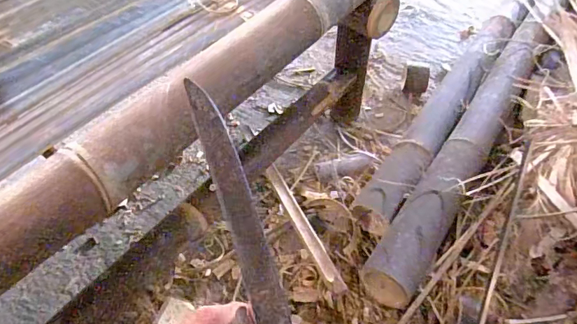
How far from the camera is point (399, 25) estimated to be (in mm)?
1228

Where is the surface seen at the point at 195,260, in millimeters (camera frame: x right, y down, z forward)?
(-156, 163, 744)

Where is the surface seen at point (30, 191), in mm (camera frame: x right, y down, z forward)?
(-235, 27, 390)

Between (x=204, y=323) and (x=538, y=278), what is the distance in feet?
2.093

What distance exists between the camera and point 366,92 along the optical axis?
103.2 cm

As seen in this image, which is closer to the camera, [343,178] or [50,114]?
[50,114]

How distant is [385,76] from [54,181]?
2.740 feet

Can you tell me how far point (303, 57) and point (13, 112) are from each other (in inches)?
29.94

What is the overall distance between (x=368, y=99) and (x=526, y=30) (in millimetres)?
422

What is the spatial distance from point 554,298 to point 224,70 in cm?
57.4

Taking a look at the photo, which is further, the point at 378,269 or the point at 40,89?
the point at 378,269

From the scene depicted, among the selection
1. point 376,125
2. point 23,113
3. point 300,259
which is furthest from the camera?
point 376,125

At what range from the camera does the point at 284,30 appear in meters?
0.556

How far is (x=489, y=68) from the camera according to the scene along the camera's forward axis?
0.984m

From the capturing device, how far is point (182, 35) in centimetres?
57.0

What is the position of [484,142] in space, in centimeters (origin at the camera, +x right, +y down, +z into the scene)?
(35.4, -3.9, 85.1)

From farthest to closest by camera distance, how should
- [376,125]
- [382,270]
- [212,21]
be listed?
[376,125]
[382,270]
[212,21]

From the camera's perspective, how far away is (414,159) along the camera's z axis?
0.810 metres

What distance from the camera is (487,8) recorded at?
124.3 centimetres

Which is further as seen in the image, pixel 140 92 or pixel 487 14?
pixel 487 14

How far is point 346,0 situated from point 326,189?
13.09 inches

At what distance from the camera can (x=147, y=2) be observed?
2.077ft

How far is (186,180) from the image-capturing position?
86.9 centimetres
